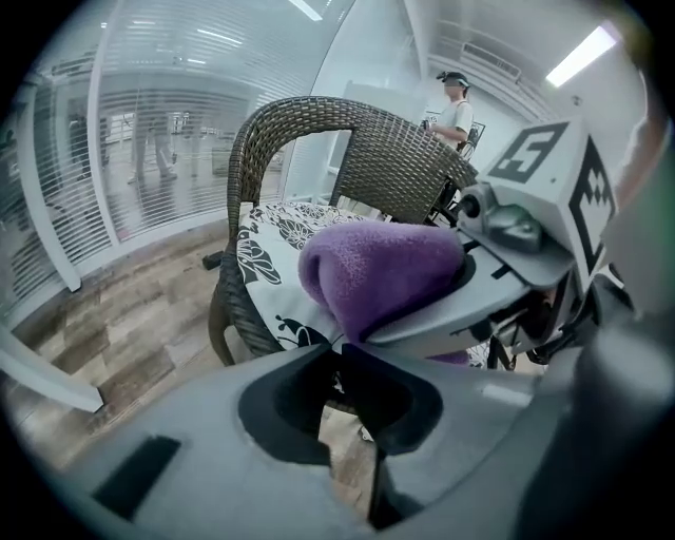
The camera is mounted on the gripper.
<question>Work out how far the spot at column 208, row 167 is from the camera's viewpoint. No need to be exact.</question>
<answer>0.63 m.</answer>
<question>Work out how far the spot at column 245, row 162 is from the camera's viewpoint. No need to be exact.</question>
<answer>0.18 m.</answer>
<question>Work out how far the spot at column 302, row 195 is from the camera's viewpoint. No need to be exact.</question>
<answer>1.35 m.</answer>
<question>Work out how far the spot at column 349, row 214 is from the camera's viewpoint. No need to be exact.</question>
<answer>0.39 m.</answer>
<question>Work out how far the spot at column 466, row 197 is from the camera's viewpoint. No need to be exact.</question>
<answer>0.09 m.</answer>
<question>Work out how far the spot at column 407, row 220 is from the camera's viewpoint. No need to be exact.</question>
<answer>0.42 m.</answer>
